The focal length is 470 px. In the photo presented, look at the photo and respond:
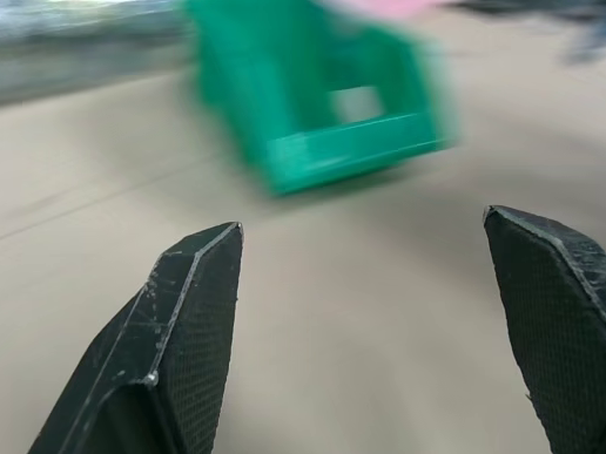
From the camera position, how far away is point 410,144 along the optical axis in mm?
285

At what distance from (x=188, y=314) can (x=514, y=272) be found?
0.058 meters

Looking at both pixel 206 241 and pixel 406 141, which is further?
pixel 406 141

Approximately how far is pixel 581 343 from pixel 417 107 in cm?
25.6

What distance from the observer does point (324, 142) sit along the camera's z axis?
10.44 inches

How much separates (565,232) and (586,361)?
23mm

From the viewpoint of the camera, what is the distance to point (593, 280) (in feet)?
0.214

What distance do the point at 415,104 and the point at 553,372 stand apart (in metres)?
0.254

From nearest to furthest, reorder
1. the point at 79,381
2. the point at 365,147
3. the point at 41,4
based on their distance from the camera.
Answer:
the point at 79,381 < the point at 365,147 < the point at 41,4

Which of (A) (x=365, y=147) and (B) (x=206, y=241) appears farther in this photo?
(A) (x=365, y=147)

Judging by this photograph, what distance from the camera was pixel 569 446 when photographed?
2.67 inches

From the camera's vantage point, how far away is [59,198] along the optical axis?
0.282 metres

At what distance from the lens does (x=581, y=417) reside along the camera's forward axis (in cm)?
6.4

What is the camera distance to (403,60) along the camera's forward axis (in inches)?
11.98

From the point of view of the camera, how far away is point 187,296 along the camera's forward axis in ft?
0.227

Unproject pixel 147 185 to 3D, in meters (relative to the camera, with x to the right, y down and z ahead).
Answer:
(-0.097, -0.026, 0.293)

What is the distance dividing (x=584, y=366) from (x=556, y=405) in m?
0.011

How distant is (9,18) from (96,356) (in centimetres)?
36.8

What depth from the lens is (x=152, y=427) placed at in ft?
0.203

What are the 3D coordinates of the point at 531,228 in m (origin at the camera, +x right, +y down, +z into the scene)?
(0.041, 0.000, 0.080)

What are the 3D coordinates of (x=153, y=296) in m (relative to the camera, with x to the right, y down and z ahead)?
(-0.022, 0.010, 0.068)

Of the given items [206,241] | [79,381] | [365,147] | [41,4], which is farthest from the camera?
[41,4]
